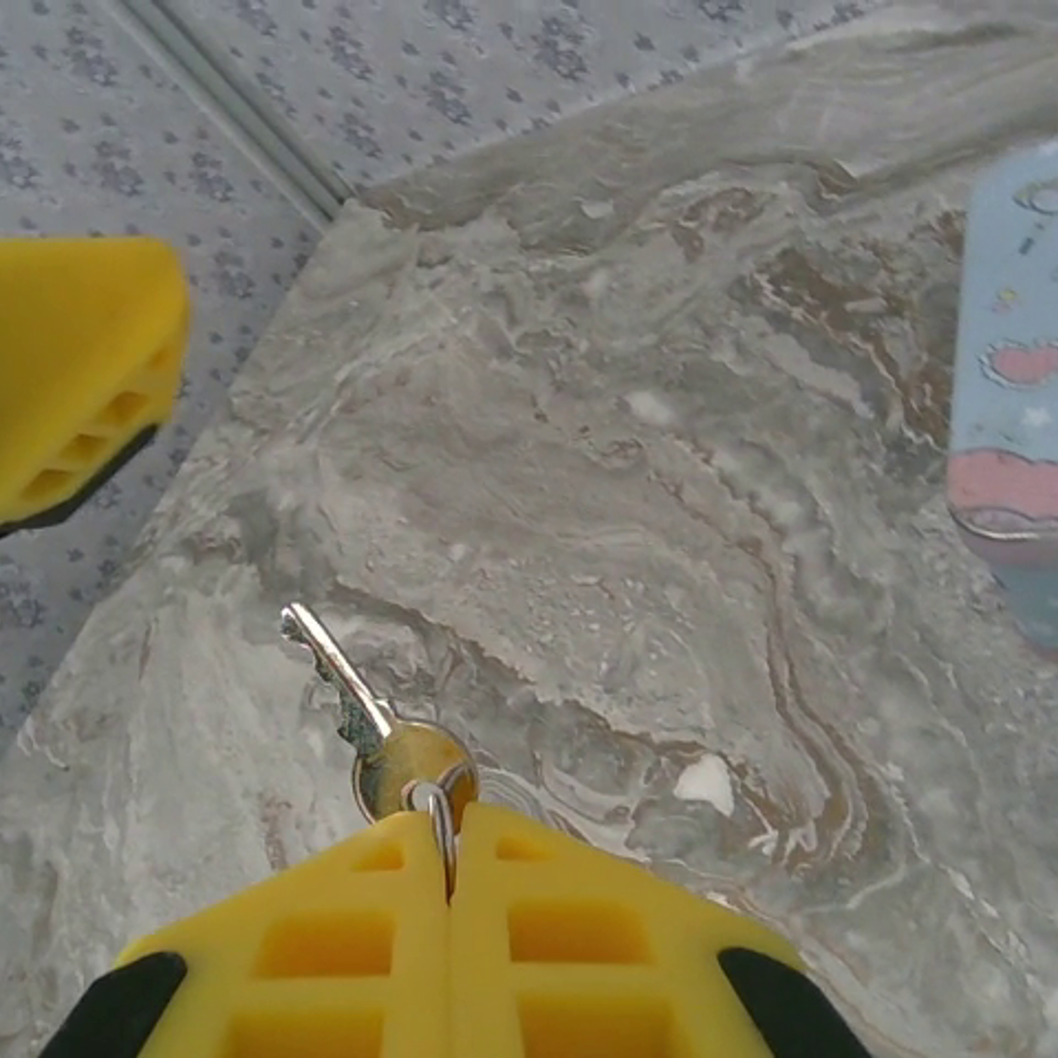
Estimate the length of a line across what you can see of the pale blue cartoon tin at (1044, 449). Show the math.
True size ~ 13.9 cm
Endpoints: (1044, 146), (1044, 649)
Apparent size = 649 - 146 = 503 px
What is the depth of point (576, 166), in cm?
55.3
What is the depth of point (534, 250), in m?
0.531
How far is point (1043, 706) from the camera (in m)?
0.233
